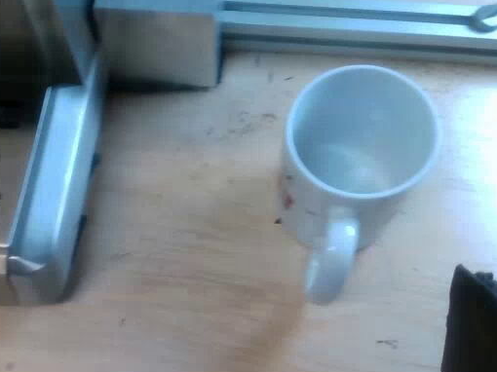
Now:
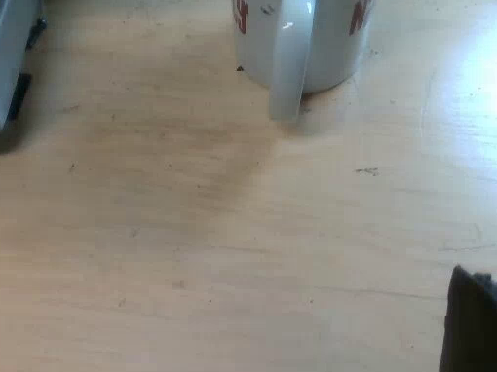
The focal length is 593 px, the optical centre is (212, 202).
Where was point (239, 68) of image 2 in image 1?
[277, 221]
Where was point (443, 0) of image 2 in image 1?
[470, 157]
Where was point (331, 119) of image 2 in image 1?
[359, 284]
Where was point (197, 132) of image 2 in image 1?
[236, 289]
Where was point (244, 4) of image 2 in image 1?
[291, 198]
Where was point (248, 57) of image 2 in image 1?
[285, 220]
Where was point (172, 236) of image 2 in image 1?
out of view
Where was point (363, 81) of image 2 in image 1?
[389, 244]
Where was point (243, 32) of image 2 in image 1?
[286, 208]
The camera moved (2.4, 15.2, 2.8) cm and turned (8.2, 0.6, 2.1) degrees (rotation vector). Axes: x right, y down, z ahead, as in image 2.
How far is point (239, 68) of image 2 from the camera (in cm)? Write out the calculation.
Match in image 1: (277, 221)
Lens distortion: small
With the camera's turn undone = (277, 221) rotated by (-8.2, -0.6, -2.1) degrees = (274, 305)
Shift in y = 305 − 68 = 237 px
Pixels from centre = 305 − 202 = 103 px
Depth = (focal length × move down − pixels from centre × move ahead) / shift = (593 × 15.2 − 103 × 2.8) / 237 = (9013.6 − 288.4) / 237 = 8725.2 / 237 = 36.8 cm
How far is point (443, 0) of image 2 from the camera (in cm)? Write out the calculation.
Match in image 1: (470, 157)
Lens distortion: small
With the camera's turn undone = (470, 157) rotated by (-8.2, -0.6, -2.1) degrees = (462, 233)
Shift in y = 233 − 0 = 233 px
Pixels from centre = 233 − 202 = 31 px
Depth = (focal length × move down − pixels from centre × move ahead) / shift = (593 × 15.2 − 31 × 2.8) / 233 = (9013.6 − 86.8) / 233 = 8926.8 / 233 = 38.3 cm
